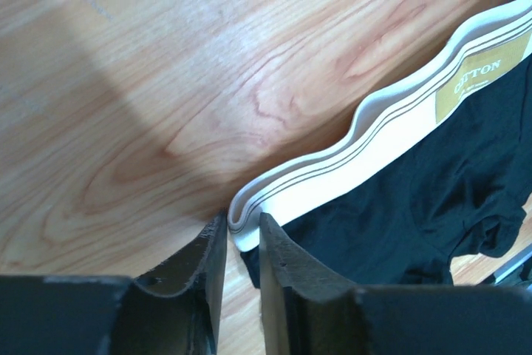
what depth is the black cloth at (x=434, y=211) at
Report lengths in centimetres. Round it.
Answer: 21
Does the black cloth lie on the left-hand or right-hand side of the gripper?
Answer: right
